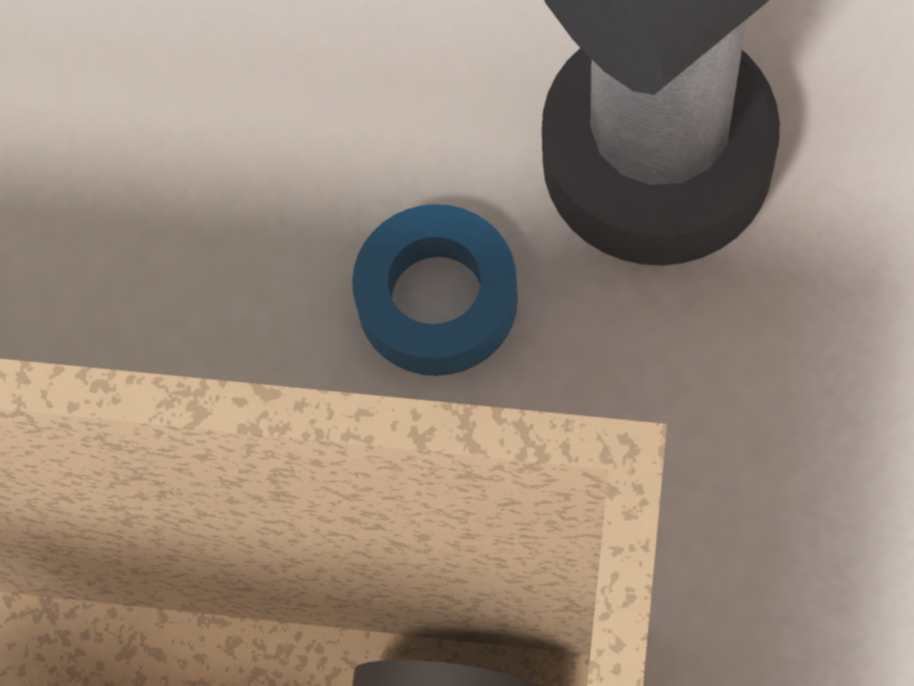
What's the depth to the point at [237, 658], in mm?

750

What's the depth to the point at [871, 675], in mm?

741

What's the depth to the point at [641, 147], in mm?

741

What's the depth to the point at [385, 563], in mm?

657

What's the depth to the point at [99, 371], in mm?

555

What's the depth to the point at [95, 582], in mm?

730

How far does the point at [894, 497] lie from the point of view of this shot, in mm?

760

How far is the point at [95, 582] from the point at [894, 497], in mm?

267

